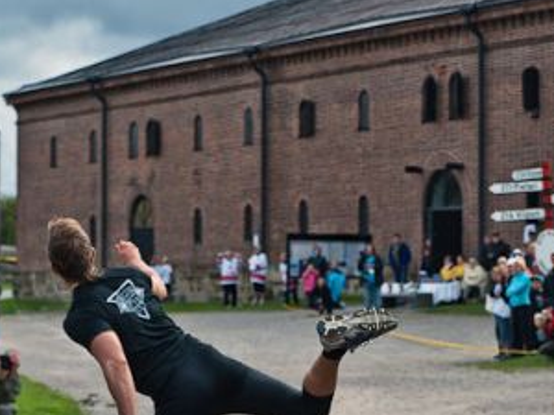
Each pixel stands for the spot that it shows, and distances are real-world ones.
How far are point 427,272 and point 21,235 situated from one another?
27.0 metres

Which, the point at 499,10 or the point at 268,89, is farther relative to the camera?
the point at 268,89

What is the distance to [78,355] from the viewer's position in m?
36.9

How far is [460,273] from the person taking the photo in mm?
49757

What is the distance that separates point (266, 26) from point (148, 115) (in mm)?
4986

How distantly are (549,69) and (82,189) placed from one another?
2502 cm

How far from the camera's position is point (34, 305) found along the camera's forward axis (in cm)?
6502

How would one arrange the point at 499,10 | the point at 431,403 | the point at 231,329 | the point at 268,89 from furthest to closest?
the point at 268,89 > the point at 499,10 > the point at 231,329 > the point at 431,403

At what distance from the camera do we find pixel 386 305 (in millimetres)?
49567

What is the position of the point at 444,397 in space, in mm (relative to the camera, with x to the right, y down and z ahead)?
(2079, 2367, 26333)

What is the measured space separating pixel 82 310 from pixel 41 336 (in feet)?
110

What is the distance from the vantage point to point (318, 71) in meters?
59.9

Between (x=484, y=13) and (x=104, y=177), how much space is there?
21.2 meters

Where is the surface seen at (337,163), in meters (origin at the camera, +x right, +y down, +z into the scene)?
(1.68, -1.24, 59.31)

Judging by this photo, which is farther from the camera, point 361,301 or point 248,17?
point 248,17

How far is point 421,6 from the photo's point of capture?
5641cm

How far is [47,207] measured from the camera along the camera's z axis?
7404 cm

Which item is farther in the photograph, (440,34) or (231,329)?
(440,34)

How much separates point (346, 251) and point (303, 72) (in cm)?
812

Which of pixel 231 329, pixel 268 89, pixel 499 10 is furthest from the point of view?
pixel 268 89

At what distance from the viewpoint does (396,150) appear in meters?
56.5

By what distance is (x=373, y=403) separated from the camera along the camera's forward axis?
25778 mm

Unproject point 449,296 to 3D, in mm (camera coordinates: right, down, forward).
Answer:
(4028, 2069, 49454)
